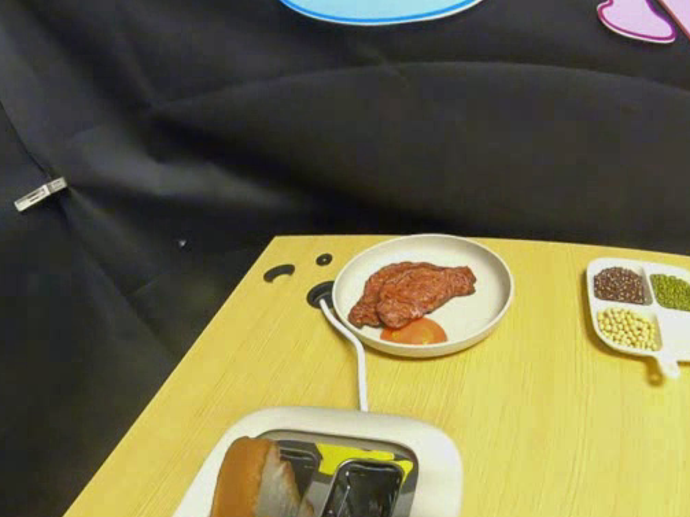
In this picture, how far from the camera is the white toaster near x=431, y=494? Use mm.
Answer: 139 millimetres
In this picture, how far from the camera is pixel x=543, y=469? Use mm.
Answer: 286 millimetres
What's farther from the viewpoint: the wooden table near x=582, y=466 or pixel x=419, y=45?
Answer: Pixel x=419, y=45
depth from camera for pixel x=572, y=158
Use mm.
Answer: 508 millimetres
